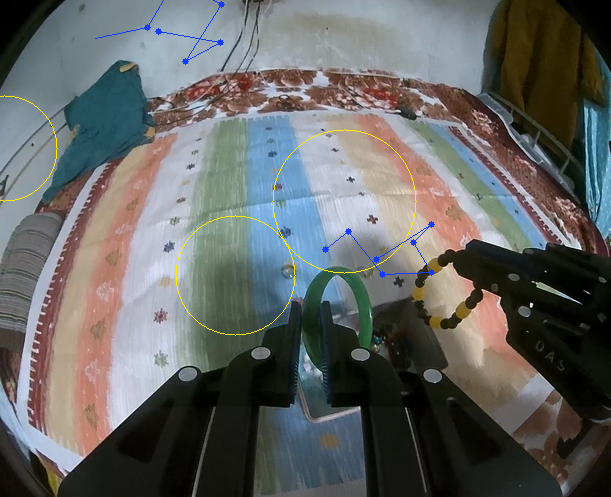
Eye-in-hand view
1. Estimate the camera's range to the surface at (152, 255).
About 0.31 m
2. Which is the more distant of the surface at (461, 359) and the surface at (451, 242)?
The surface at (451, 242)
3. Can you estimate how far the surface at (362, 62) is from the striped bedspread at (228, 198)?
About 0.88 m
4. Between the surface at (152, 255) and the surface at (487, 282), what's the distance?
About 0.41 m
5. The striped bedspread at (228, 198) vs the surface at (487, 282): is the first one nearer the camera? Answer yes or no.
No
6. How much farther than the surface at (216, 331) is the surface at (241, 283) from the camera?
About 0.04 m
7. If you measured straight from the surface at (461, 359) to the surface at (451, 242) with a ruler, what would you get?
About 0.21 m
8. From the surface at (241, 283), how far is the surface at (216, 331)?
About 0.07 m
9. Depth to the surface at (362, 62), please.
About 0.74 m
